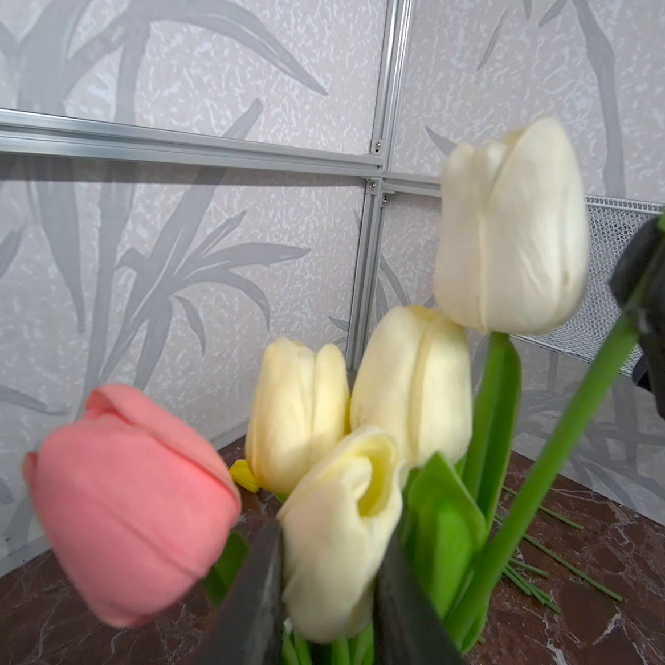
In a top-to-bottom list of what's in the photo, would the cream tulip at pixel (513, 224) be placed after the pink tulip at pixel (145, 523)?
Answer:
No.
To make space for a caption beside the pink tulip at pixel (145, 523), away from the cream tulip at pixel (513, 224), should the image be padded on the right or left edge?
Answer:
Left.
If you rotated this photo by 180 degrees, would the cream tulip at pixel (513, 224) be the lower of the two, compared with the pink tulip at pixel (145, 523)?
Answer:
Yes.
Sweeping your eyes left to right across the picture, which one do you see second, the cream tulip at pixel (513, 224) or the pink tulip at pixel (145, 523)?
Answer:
The cream tulip.
